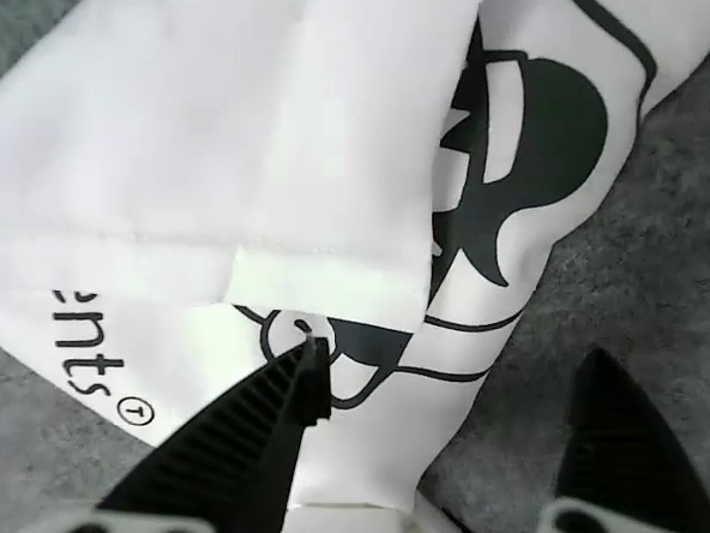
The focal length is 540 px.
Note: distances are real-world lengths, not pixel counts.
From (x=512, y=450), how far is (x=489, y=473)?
0.045 feet

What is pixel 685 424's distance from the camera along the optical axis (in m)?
0.210

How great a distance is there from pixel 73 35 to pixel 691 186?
18.2 centimetres

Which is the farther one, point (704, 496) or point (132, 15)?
point (132, 15)

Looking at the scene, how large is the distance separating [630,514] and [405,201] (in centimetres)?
9.5

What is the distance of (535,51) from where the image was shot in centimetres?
14.2

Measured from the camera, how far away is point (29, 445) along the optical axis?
8.13 inches

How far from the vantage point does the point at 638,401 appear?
105mm

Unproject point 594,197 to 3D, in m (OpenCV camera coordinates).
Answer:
(0.069, -0.020, 0.159)

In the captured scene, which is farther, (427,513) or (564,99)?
(427,513)

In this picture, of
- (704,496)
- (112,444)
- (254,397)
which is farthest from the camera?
(112,444)

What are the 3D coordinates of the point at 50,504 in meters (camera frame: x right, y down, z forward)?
(-0.123, 0.096, 0.219)

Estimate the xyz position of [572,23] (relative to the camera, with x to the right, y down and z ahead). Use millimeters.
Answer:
(55, -62, 140)

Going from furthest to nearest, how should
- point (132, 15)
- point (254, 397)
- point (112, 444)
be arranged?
point (112, 444) → point (132, 15) → point (254, 397)

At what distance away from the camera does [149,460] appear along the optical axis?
0.089 metres

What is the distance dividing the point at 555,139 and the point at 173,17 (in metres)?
0.105

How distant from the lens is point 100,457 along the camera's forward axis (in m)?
0.209

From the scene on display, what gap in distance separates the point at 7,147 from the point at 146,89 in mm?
43

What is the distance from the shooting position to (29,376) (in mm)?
193

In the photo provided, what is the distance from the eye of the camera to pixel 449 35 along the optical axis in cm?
13.8

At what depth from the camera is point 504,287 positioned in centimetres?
16.7

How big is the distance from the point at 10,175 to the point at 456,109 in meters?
0.125
